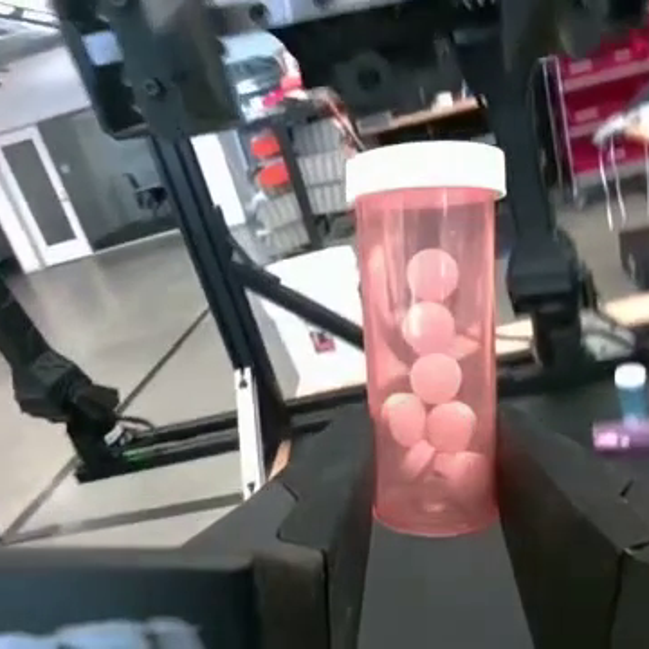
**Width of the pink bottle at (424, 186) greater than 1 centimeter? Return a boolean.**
true

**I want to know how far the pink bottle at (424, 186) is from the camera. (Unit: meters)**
0.095 meters

